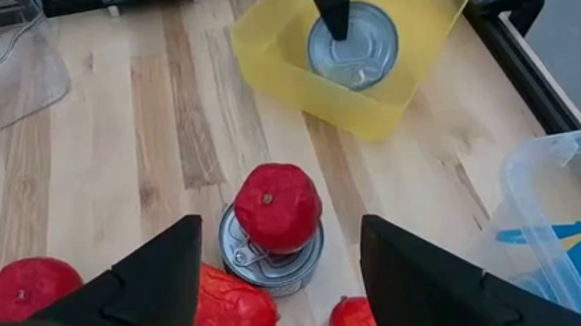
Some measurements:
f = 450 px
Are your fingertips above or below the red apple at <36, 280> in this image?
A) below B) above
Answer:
B
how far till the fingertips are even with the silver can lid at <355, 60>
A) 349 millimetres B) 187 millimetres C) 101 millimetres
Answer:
A
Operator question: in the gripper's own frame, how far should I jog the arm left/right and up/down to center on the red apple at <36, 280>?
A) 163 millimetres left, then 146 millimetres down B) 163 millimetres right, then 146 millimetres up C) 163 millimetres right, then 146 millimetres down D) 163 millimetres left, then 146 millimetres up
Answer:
A
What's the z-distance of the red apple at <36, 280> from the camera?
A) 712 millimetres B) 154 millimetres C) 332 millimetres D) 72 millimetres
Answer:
C
